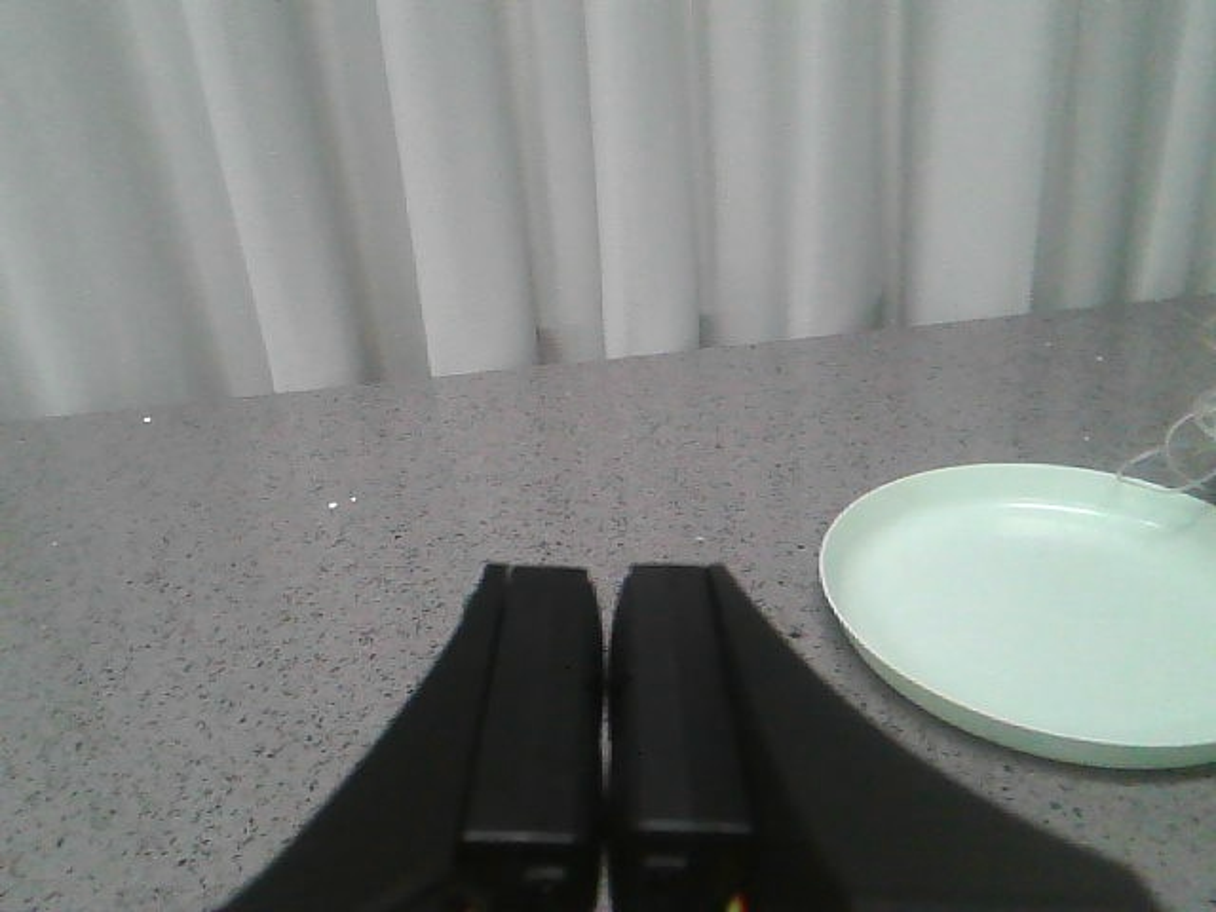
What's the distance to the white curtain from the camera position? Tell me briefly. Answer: I'd estimate 666 mm.
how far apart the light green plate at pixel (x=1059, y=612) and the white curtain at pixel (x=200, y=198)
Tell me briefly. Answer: Estimated: 600 mm.
